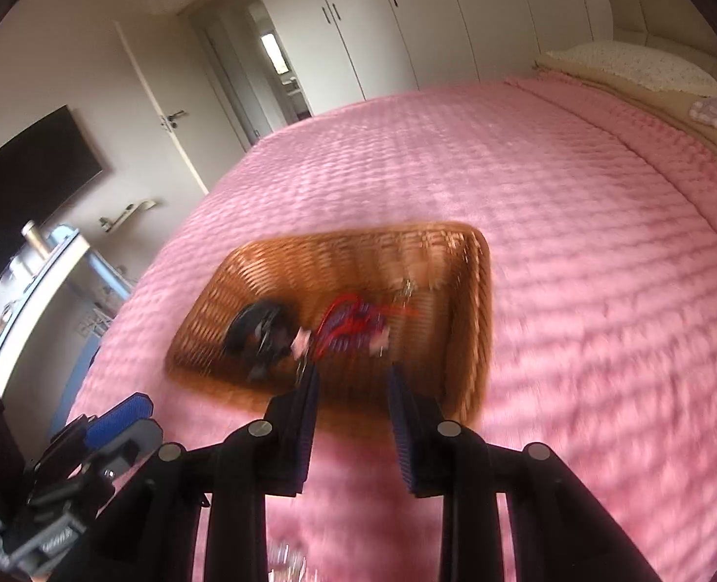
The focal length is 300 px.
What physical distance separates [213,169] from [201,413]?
241.5 centimetres

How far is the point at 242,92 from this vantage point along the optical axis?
9.886 ft

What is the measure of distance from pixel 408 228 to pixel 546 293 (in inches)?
5.75

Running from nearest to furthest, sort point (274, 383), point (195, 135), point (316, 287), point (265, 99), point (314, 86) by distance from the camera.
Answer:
1. point (274, 383)
2. point (316, 287)
3. point (314, 86)
4. point (195, 135)
5. point (265, 99)

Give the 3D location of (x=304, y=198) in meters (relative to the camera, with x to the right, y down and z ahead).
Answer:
(-0.099, -0.170, 0.533)

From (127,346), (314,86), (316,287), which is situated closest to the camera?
(316,287)

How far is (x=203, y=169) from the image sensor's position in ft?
6.61

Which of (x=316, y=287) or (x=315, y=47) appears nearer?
(x=316, y=287)

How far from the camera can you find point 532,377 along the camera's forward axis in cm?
20.1

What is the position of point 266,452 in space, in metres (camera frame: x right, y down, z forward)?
(-0.026, 0.046, 0.074)

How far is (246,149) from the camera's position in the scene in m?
2.64

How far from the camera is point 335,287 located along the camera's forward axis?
1.079 ft

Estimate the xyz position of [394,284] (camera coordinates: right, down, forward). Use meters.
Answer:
(0.036, -0.006, 0.300)

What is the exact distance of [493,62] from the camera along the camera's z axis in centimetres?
136.5

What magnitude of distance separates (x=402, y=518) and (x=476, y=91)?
1168mm

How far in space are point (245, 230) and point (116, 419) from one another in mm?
437

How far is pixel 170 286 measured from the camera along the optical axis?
0.48m

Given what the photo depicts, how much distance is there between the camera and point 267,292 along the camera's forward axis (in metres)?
0.36

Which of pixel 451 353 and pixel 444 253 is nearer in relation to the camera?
pixel 451 353

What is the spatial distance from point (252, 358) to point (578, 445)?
27.1 cm

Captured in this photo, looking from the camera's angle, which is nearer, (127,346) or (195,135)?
(127,346)

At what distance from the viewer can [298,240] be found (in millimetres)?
320

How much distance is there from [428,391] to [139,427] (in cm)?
19.5
